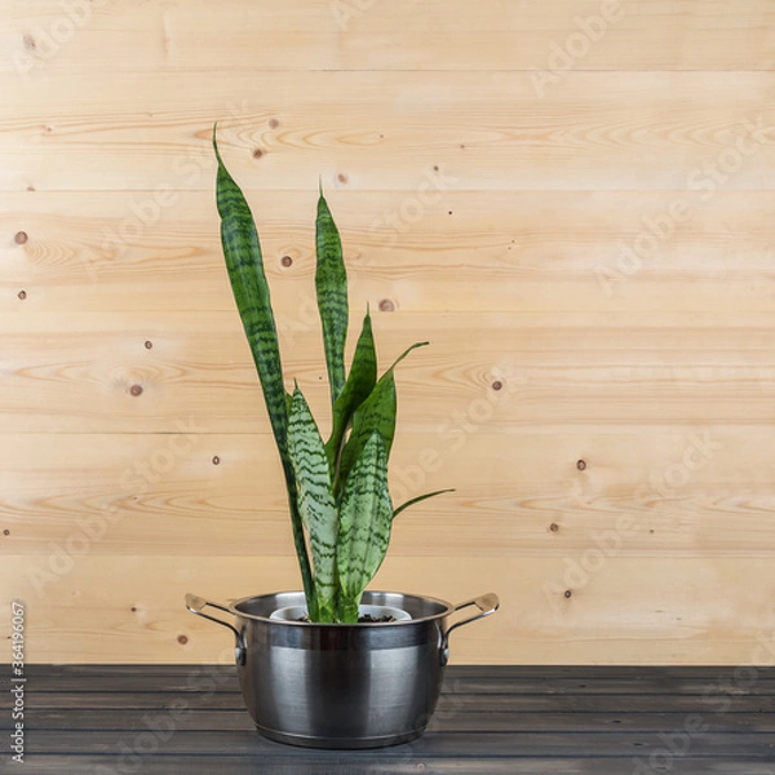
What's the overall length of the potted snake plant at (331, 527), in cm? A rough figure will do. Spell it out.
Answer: fifty-nine centimetres
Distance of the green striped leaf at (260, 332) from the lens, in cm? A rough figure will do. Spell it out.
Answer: one hundred fifty-seven centimetres
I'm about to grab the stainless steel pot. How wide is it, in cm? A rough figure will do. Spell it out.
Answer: nineteen centimetres
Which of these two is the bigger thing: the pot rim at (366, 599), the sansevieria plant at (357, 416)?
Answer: the sansevieria plant
